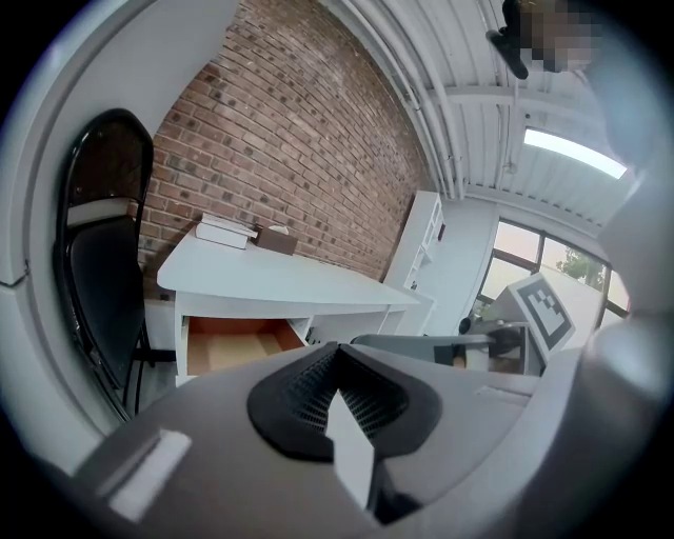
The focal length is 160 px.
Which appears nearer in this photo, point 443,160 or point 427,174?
point 443,160

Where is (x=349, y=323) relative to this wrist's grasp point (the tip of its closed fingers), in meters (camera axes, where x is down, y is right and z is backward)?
(0.295, 0.065, -0.844)

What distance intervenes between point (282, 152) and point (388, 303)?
2.977 ft

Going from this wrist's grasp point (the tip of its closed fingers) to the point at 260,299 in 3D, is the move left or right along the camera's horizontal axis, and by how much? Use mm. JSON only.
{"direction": "left", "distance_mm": 138}

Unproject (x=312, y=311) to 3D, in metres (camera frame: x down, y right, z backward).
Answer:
(0.123, -0.071, -0.436)

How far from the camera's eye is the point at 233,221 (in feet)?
2.211

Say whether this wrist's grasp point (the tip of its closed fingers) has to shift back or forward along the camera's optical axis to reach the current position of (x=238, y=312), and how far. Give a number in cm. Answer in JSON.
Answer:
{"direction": "forward", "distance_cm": 18.3}

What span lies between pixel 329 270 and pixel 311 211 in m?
0.394

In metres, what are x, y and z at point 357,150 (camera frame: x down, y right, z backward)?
(-0.881, 0.150, -1.021)

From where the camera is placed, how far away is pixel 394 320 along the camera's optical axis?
1042 millimetres

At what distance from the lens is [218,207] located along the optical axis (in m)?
0.606

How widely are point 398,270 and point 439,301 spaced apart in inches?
49.94

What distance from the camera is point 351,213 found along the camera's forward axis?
3.958 ft

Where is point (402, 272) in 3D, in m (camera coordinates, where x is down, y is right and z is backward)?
(0.049, 0.737, -1.714)

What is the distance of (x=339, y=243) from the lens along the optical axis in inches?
48.39

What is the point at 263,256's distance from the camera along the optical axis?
1.846ft

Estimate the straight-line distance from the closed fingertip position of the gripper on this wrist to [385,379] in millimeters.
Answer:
49

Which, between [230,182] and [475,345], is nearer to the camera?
[475,345]

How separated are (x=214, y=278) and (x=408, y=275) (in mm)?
1755

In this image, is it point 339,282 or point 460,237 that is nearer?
point 339,282

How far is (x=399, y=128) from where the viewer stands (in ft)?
4.102

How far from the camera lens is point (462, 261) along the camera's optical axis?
2.241 m

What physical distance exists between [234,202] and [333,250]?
0.741 meters

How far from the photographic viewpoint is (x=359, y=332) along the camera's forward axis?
0.896 metres

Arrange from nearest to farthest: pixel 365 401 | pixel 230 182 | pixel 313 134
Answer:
pixel 365 401 → pixel 230 182 → pixel 313 134

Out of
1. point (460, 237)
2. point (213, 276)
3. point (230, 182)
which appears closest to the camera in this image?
point (213, 276)

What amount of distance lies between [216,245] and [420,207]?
1963 millimetres
